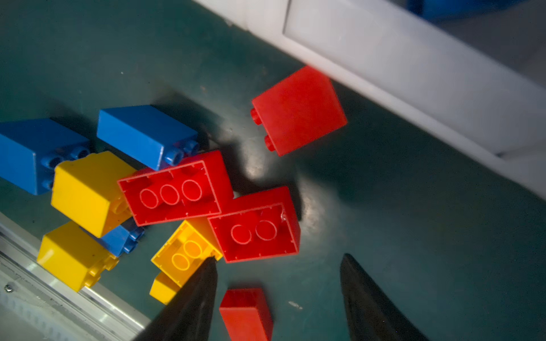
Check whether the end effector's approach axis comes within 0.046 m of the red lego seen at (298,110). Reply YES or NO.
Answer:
NO
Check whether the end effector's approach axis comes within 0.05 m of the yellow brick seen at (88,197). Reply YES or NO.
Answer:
NO
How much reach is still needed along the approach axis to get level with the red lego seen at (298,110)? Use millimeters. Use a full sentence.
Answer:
For the fingertips to be even with the red lego seen at (298,110), the arm must advance 34 mm.
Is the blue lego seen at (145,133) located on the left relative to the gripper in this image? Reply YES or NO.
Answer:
YES
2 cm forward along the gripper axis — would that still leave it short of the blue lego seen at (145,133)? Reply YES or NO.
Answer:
YES
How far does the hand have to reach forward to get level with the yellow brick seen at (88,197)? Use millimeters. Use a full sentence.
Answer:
Along where the gripper points, the separation between its tips and the yellow brick seen at (88,197) is 35 mm.
